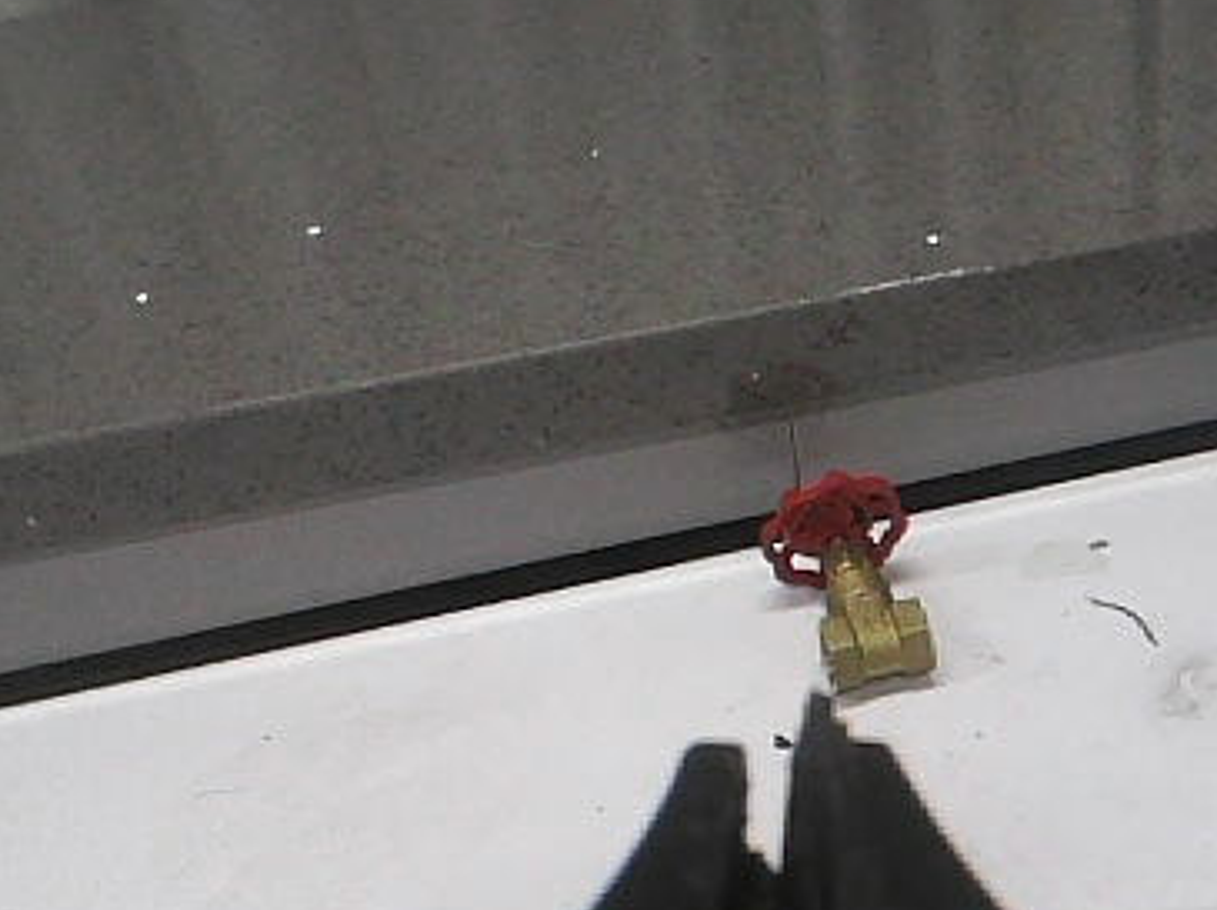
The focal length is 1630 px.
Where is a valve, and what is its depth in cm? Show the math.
Position in the image: (835, 528)
Endpoints: (822, 477), (867, 682)
Span in pixels = sqrt((867 - 822)^2 + (682 - 477)^2) = 210 px
Actual span ≈ 7.2 cm
Distance = focal length * actual span / span in pixels = 1630 * 7.2 / 210 = 55.9 cm
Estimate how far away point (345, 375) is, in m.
0.556
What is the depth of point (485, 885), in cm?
47.4
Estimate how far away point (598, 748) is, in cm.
52.0
